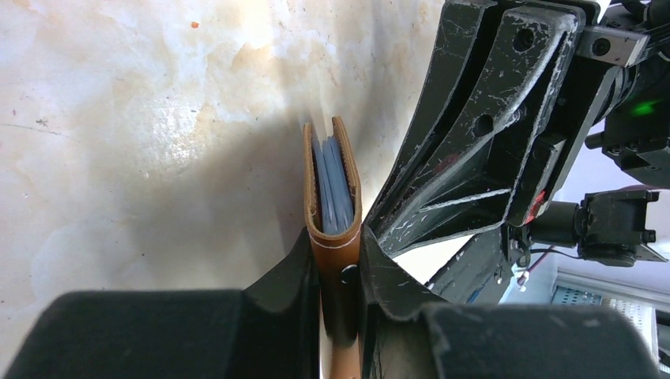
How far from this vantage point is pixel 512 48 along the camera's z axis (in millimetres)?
126

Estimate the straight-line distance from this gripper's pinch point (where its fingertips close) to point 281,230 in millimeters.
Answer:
31

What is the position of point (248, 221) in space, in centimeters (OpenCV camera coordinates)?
(-4.0, 1.4, 14.8)

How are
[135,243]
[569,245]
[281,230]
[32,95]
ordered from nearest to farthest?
[32,95], [135,243], [281,230], [569,245]

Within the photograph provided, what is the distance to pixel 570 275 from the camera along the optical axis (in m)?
0.754

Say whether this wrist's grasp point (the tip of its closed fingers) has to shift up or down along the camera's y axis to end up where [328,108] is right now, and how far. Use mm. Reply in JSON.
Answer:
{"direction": "up", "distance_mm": 61}

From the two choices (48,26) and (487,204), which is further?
(487,204)

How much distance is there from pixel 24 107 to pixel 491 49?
161mm

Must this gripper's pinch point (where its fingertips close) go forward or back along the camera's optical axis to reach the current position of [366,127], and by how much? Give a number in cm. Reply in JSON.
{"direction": "forward", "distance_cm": 5.4}

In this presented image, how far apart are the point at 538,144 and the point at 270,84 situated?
0.120 m

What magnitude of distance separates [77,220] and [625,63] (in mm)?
186

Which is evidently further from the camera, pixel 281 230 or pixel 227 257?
pixel 281 230

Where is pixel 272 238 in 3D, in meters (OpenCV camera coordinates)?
(-0.032, 0.022, 0.158)

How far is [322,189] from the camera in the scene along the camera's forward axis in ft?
0.385

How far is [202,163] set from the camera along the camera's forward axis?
12.9 centimetres

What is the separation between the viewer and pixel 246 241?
0.148 m

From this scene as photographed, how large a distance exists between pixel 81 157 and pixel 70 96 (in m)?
0.018

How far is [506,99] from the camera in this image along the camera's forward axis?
0.130 m

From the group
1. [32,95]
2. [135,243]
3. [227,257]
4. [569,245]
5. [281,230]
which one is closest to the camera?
[32,95]

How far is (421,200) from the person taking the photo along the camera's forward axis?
152 millimetres

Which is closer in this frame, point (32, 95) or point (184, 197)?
point (32, 95)

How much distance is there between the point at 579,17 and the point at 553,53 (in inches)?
0.55

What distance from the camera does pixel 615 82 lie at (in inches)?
6.02

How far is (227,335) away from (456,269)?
32.5 centimetres

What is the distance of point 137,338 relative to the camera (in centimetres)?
3.1

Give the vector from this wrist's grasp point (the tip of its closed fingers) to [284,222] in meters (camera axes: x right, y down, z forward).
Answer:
(-0.027, -0.004, 0.014)

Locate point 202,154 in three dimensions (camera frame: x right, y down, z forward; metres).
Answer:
(-0.052, -0.013, 0.129)
